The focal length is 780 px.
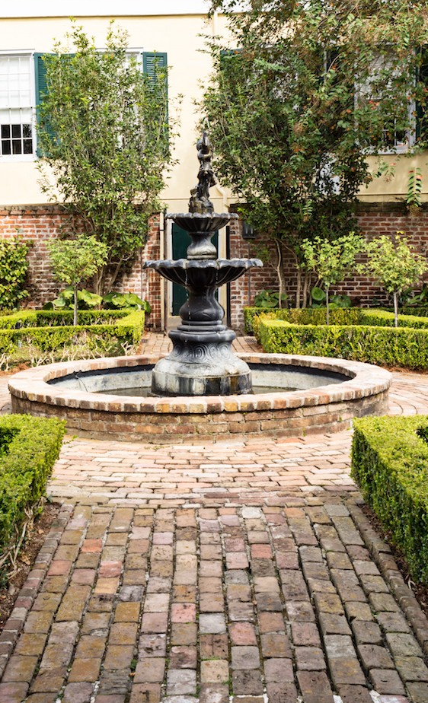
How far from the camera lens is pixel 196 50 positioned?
16.0 m

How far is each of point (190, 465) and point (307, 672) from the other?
294 cm

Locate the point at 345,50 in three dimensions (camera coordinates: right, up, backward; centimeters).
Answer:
(223, 510, -1300)

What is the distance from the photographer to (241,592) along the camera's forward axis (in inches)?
156

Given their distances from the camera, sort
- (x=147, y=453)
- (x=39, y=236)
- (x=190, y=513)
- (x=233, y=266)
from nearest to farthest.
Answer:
(x=190, y=513) → (x=147, y=453) → (x=233, y=266) → (x=39, y=236)

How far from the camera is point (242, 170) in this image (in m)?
14.8

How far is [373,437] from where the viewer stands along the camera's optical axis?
513cm

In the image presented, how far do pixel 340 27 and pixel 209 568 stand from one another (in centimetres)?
1135

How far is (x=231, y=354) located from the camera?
824cm

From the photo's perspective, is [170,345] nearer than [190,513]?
No

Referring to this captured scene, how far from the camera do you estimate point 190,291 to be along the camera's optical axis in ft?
27.1

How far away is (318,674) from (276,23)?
13.6 m

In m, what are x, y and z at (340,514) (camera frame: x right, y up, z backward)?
(0.79, -1.02, -4.98)

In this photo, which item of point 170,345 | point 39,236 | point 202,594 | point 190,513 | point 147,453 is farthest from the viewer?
point 39,236

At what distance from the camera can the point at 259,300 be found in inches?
623

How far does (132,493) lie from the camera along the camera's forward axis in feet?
17.7

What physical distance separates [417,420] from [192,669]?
2.95 meters

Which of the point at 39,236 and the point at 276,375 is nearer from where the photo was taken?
the point at 276,375

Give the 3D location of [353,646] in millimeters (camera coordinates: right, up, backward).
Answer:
(610, -1287, -3505)

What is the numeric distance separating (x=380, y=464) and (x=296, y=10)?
36.0 ft

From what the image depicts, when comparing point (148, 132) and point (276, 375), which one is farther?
point (148, 132)

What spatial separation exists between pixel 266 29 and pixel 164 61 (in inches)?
101

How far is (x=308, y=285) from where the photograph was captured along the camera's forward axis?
51.4 feet
